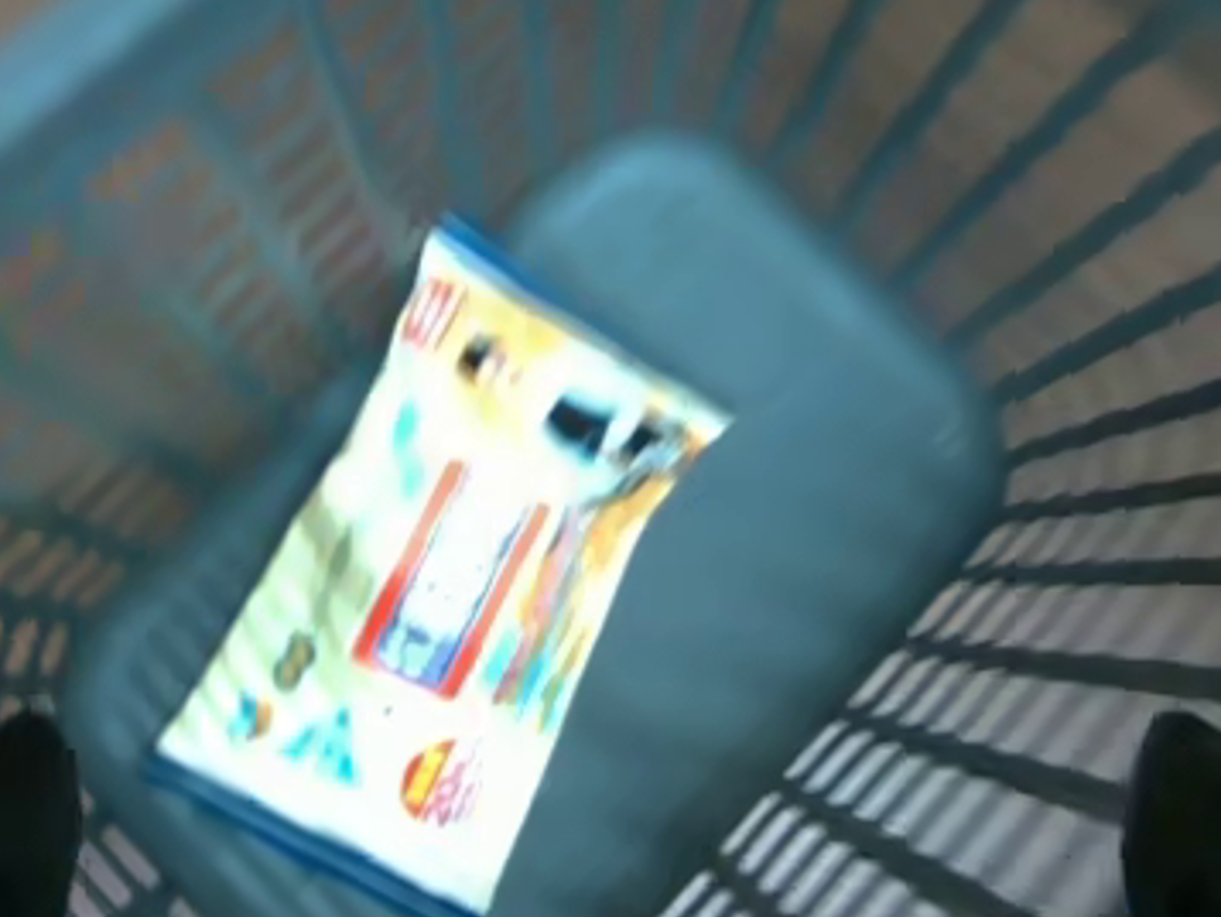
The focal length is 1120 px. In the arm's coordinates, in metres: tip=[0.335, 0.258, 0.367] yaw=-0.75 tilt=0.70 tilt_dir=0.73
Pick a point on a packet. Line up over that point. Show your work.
Packet: pixel (360, 733)
Where the gripper would land: (506, 681)
Offset right in the picture ≈ -0.053 m
Offset up in the picture ≈ -0.019 m
Picture right, in the arm's axes = (cos(yaw), sin(yaw)) = (cos(-0.75), sin(-0.75)) = (0.732, -0.682)
Picture up, in the arm's axes = (-sin(yaw), cos(yaw)) = (0.682, 0.732)
Move = offset right · picture right + offset up · picture up = -0.053 · (0.732, -0.682) + (-0.019) · (0.682, 0.732) = (-0.052, 0.022) m
New position = tip + move = (0.335, 0.258) + (-0.052, 0.022) = (0.283, 0.280) m
Distance to move = √((-0.052)² + 0.022²) = 0.056 m
Already lined up (within 0.02 m)? 0.056 ≥ 0.02, so no
